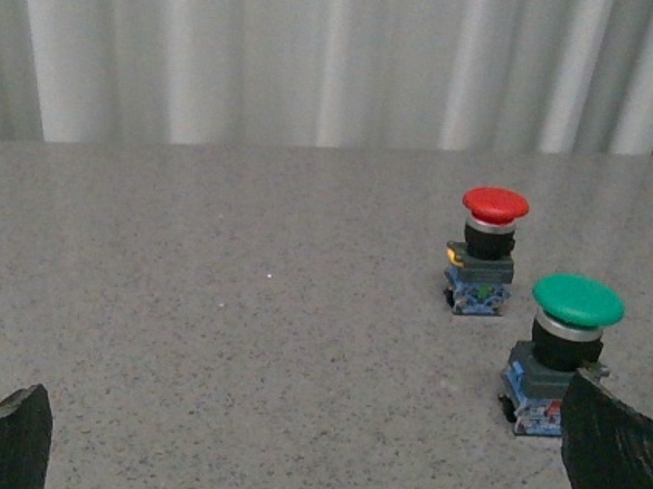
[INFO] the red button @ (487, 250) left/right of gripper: Right
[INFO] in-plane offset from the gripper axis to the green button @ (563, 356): Right by 5 in, down by 4 in
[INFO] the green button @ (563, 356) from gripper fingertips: 9 in
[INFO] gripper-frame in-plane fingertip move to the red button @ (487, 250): Right by 6 in, down by 4 in
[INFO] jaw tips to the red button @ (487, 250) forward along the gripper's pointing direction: 10 in
